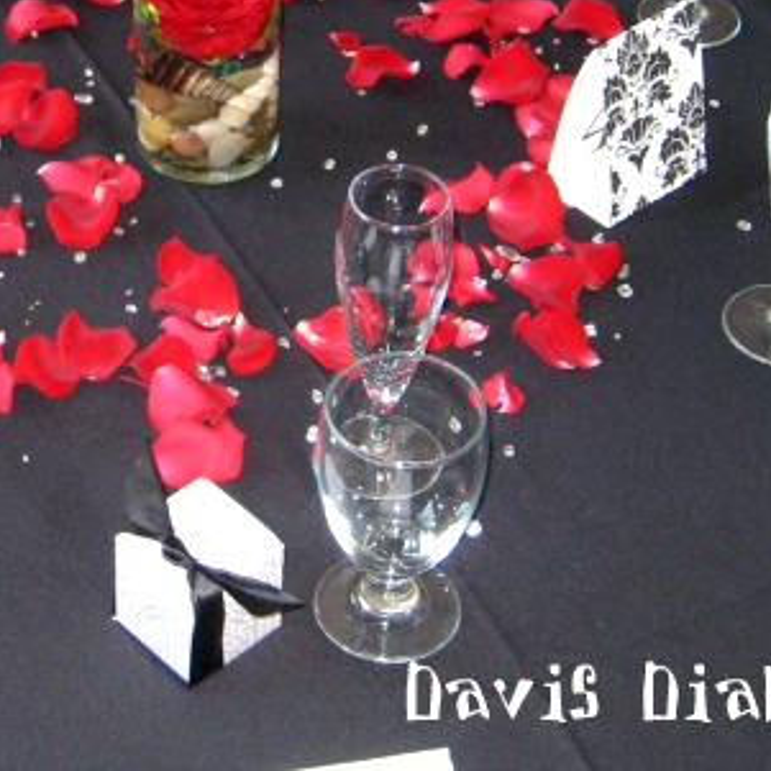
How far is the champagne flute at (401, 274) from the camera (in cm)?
125.4
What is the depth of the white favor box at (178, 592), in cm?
113.4
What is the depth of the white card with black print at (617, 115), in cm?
144.5
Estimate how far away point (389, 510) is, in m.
1.15
